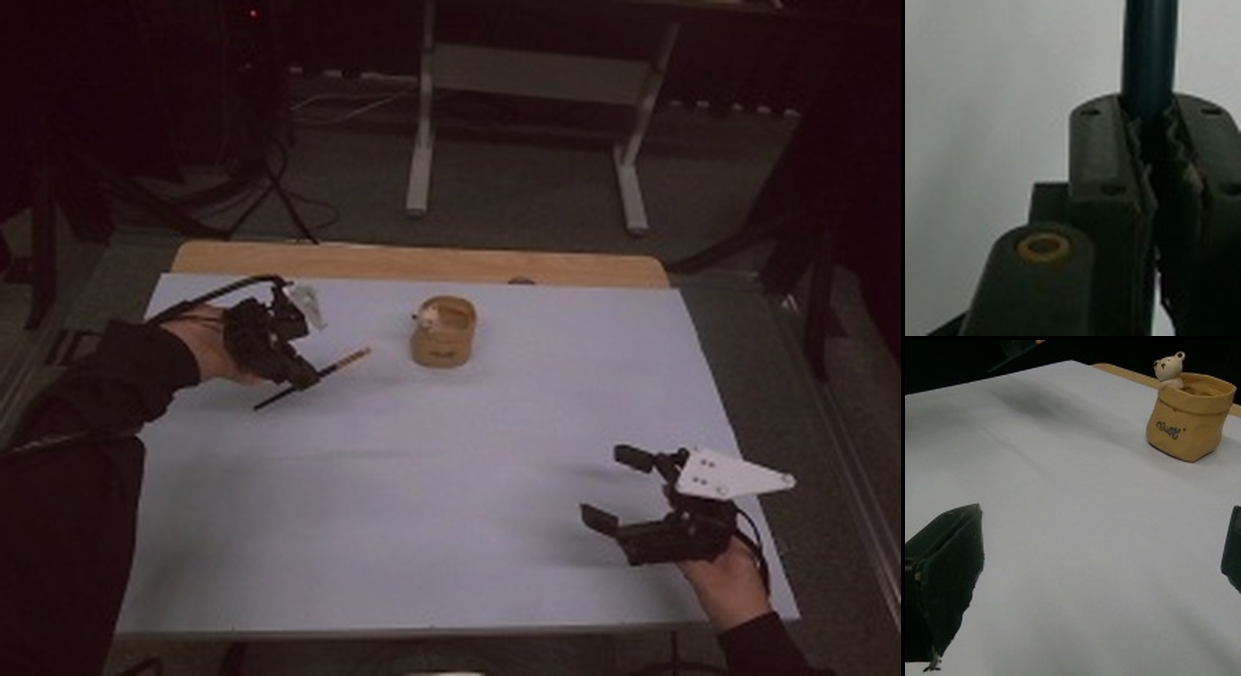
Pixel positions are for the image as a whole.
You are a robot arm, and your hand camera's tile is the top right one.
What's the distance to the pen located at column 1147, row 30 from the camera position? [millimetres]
I'd say 80 millimetres.
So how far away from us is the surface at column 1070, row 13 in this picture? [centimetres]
Approximately 20.4 centimetres.
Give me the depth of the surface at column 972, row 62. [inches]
8.1 inches, roughly.
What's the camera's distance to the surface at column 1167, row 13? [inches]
The surface at column 1167, row 13 sits about 3.1 inches away.
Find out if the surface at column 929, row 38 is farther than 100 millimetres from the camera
yes
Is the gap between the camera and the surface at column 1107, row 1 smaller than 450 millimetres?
yes
